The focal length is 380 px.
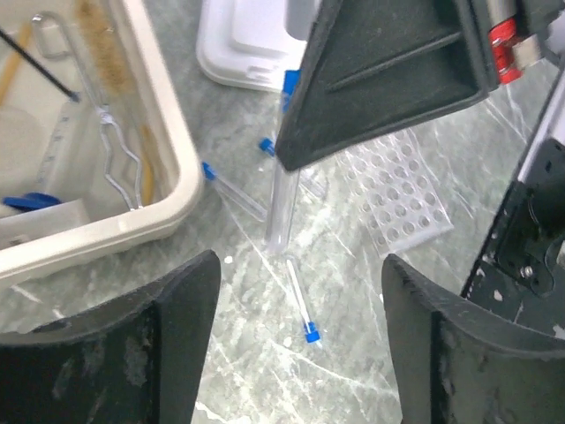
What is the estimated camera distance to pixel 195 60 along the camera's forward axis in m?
0.417

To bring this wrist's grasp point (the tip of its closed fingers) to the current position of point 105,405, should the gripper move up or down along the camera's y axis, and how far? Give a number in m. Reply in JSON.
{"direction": "down", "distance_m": 0.017}

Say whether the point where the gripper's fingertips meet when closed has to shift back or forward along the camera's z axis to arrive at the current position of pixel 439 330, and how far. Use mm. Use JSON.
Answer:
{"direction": "back", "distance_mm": 71}

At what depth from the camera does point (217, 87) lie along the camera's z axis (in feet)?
1.355

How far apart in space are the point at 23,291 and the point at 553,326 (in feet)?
1.721

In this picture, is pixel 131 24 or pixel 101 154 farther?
pixel 101 154

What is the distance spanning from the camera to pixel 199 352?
0.126 meters

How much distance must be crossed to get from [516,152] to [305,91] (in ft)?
1.416

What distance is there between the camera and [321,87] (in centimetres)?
13.4

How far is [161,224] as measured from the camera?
22.8cm

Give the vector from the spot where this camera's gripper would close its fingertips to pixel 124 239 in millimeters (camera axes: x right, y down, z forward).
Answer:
(-96, -2, 76)

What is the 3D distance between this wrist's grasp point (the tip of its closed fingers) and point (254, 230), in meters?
0.232

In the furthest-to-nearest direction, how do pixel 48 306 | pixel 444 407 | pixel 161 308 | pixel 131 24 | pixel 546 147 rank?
pixel 546 147 → pixel 48 306 → pixel 131 24 → pixel 161 308 → pixel 444 407

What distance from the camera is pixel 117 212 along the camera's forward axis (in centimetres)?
35.6

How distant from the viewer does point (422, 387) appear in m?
0.089

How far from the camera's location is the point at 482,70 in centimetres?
11.8

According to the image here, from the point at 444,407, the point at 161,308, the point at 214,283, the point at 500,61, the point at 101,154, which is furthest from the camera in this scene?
the point at 101,154

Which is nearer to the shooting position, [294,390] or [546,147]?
[294,390]

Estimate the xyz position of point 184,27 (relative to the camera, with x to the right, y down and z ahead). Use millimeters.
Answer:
(-105, -201, 425)

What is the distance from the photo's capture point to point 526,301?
0.398 meters

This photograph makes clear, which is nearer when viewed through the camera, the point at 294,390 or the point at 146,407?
the point at 146,407

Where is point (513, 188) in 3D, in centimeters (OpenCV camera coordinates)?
(28.0, -2.9, 43.8)

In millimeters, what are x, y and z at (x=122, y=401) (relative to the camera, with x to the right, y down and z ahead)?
(-31, 37, 77)

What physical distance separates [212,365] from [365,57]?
0.299m

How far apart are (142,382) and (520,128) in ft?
1.738

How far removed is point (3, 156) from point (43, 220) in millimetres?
103

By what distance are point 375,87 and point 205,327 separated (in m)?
0.102
